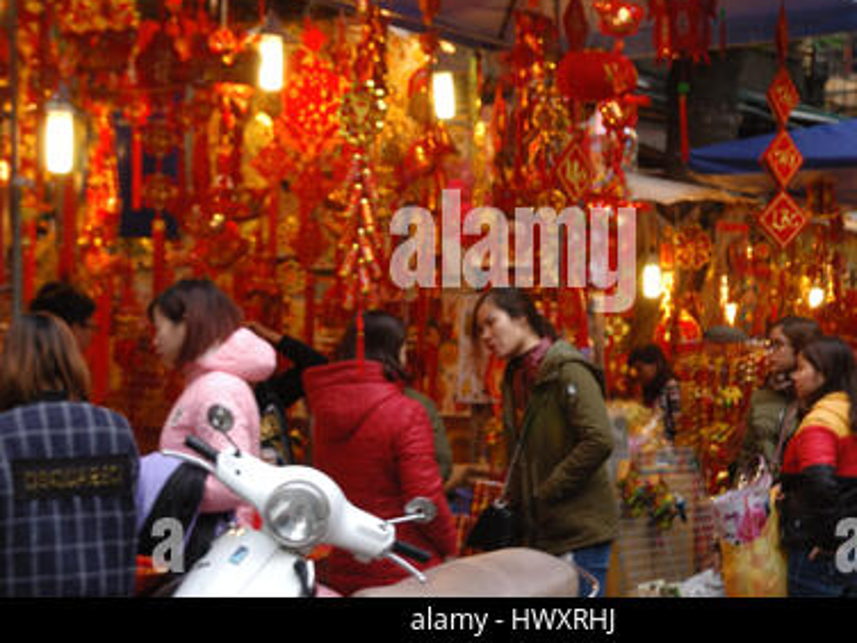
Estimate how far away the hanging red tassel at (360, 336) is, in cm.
424.2
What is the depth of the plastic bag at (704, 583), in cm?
543.4
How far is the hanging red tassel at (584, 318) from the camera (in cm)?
659.2
